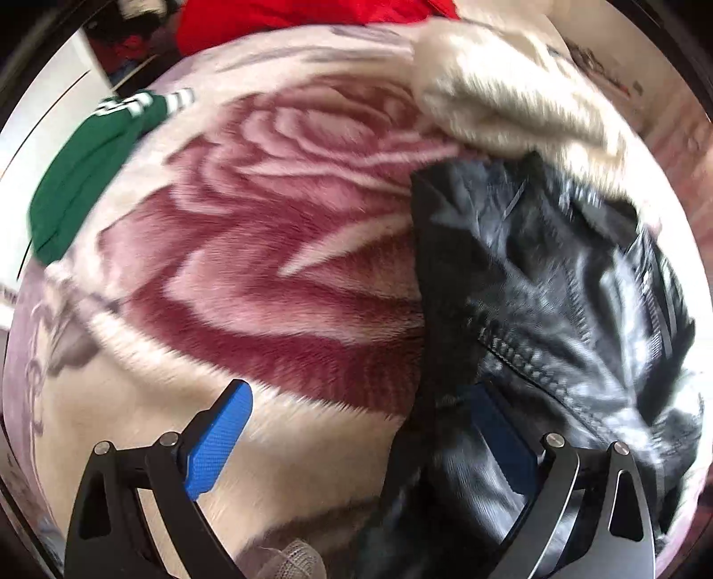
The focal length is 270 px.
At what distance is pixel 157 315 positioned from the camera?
5.71 inches

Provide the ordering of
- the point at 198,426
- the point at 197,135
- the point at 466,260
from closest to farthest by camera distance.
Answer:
the point at 198,426, the point at 466,260, the point at 197,135

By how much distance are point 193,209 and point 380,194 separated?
0.14 m

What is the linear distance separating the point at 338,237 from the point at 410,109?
0.18 m

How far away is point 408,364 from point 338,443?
0.06m

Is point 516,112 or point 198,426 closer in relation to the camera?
point 198,426

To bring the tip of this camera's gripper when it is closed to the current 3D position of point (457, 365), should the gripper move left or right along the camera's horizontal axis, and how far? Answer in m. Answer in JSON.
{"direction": "right", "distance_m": 0.048}

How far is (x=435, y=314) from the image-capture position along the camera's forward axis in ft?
0.45

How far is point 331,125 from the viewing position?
0.693ft

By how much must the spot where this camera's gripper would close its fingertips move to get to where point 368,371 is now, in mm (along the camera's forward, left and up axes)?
(16, -6, -4)

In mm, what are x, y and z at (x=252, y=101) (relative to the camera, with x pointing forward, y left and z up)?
(232, 119, 225)

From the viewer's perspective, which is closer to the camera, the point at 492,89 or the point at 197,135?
the point at 492,89

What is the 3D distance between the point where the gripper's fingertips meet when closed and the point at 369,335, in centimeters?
2.8

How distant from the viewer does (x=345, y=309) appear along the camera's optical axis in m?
0.16

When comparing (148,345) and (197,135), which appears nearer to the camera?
(148,345)

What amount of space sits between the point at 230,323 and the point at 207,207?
0.310 feet

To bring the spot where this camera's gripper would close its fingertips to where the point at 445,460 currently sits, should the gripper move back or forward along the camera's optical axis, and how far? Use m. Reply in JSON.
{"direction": "back", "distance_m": 0.031}

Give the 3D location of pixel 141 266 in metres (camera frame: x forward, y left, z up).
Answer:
(0.160, 0.165, 0.026)

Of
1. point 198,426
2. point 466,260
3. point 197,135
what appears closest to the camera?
point 198,426

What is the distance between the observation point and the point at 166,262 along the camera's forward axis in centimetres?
15.9

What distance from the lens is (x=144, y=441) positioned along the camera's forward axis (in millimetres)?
112

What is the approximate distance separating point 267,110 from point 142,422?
0.29 metres

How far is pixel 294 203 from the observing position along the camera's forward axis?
0.18 meters

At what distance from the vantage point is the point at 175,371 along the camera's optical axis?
134 mm

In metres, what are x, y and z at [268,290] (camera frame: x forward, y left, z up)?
(0.160, 0.054, 0.006)

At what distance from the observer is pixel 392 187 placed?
7.58 inches

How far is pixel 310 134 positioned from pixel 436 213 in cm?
13.8
